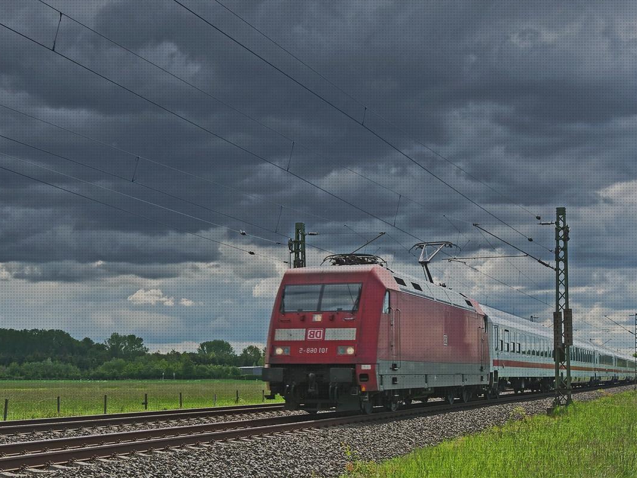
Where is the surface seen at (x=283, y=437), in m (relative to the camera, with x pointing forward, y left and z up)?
(16.76, 0.75, -4.23)

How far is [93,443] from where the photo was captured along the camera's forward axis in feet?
49.3

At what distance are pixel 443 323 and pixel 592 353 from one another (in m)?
45.9

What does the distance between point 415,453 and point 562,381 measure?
43652mm

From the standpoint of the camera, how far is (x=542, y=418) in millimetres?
24979

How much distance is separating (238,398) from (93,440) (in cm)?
2953

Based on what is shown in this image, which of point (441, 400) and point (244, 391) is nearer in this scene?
point (441, 400)

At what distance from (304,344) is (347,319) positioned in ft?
4.69

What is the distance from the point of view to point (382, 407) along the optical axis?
25.7 metres

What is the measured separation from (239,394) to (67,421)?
34.8 meters

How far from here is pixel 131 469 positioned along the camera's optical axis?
11.8 meters

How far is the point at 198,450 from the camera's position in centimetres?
1395

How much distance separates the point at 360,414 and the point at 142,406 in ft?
52.0

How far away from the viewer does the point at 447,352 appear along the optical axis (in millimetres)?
28040

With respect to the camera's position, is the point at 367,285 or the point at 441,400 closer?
the point at 367,285

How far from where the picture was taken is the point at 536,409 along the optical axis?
31450 mm

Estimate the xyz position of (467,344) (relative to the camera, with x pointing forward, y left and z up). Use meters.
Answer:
(30.97, -5.86, -4.14)

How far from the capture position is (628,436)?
19512mm

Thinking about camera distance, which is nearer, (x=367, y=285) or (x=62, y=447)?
(x=62, y=447)

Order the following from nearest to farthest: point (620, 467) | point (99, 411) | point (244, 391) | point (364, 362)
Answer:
1. point (620, 467)
2. point (364, 362)
3. point (99, 411)
4. point (244, 391)

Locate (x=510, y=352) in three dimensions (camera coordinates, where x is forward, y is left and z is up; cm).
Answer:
(4106, -995, -588)

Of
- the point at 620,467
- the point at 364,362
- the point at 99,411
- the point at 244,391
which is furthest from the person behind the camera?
the point at 244,391

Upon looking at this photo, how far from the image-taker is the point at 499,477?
1186 cm
